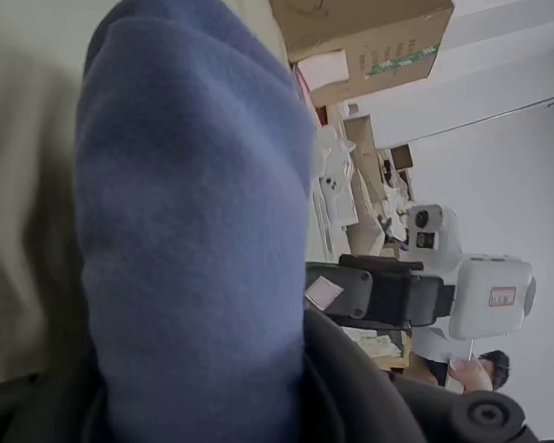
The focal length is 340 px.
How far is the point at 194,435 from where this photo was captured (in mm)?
61

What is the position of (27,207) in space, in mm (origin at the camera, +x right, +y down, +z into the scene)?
(-81, -1, 90)

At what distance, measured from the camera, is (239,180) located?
0.064 m

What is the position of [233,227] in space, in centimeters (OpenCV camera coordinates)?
(-0.8, 0.1, 6.4)

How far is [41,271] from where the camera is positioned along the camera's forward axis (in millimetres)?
93

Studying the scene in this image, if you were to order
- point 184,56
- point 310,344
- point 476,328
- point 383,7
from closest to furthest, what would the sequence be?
point 184,56, point 310,344, point 476,328, point 383,7

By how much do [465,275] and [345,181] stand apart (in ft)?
2.275

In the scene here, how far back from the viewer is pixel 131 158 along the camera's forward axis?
0.197 ft

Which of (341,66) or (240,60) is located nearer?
(240,60)

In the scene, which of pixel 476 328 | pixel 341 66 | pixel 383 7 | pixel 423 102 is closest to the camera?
pixel 476 328

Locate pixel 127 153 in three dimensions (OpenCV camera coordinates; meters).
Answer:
(-0.029, -0.013, 0.060)

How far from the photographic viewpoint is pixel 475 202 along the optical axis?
3.109 metres

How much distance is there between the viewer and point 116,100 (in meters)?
0.059

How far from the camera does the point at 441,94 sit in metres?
2.834

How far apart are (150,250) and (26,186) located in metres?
0.068

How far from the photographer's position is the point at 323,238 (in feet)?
2.302

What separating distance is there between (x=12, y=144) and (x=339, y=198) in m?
0.854

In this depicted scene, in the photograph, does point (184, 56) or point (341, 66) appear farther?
point (341, 66)

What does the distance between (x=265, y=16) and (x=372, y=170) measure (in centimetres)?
138.6

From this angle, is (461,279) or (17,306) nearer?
(17,306)

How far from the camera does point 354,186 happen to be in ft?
4.772

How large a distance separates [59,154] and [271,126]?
0.281ft
